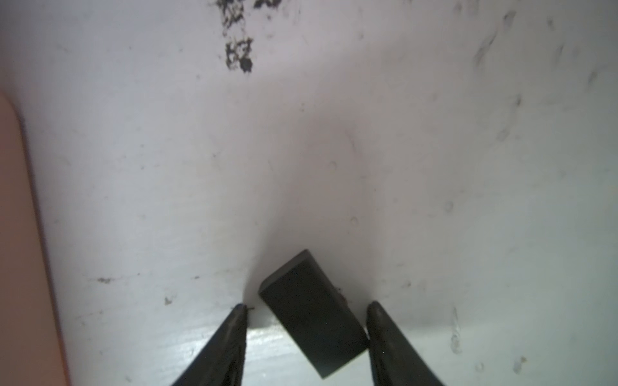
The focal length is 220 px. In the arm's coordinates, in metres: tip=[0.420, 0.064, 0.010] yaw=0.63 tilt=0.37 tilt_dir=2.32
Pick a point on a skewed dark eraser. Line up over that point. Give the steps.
Skewed dark eraser: at (311, 317)
Going straight down, the gripper lands at: (308, 314)
Error right in the picture ≈ 0.002 m
Error up in the picture ≈ 0.004 m
Picture right, in the arm's axes = (cos(yaw), sin(yaw)) = (cos(0.63), sin(0.63)) = (0.808, 0.589)
Picture up, in the arm's axes = (-sin(yaw), cos(yaw)) = (-0.589, 0.808)
Move = error right × picture right + error up × picture up = 0.002 × (0.808, 0.589) + 0.004 × (-0.589, 0.808) = (-0.001, 0.004) m
Target = tip + move = (0.420, 0.064) + (-0.001, 0.004) = (0.419, 0.068) m
Length of the move = √((-0.001)² + 0.004²) = 0.004 m
Lined up to begin with (within 0.02 m)? 0.004 < 0.02, so yes
